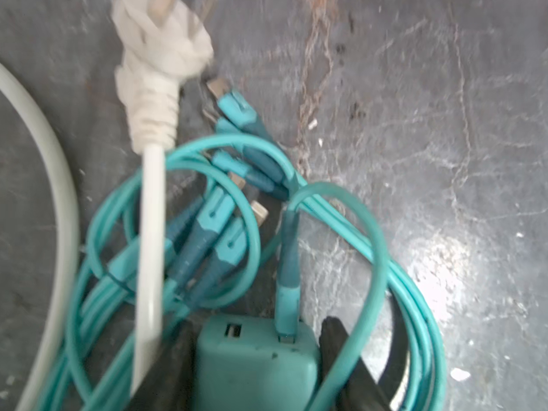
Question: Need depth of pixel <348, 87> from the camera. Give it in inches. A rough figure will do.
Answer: 5

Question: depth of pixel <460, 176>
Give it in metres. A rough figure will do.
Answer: 0.12

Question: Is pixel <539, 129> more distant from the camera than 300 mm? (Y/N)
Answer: N.

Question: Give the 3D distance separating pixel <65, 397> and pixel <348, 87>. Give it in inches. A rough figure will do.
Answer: 6

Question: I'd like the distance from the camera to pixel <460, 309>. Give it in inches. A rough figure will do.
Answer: 5

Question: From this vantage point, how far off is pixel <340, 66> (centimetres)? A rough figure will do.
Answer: 11

